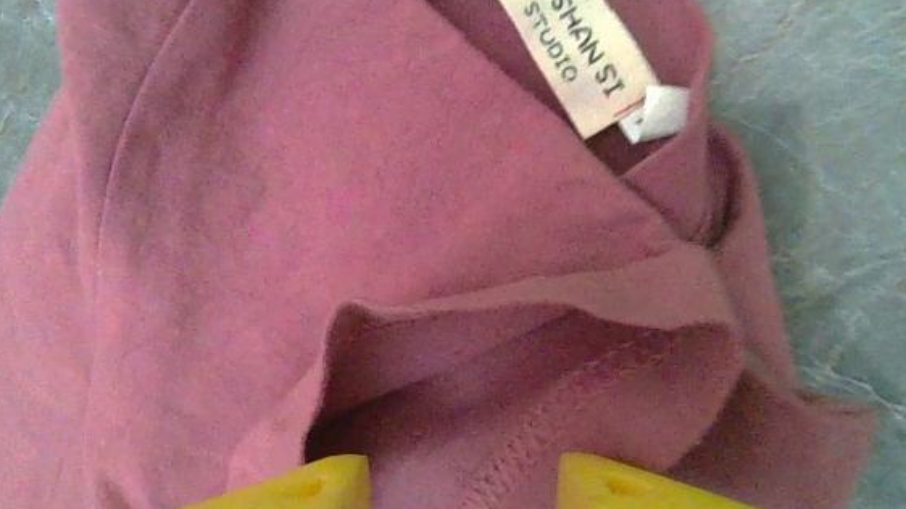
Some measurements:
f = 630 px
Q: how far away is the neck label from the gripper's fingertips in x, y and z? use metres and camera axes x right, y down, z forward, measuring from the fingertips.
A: 0.021, -0.077, 0.026
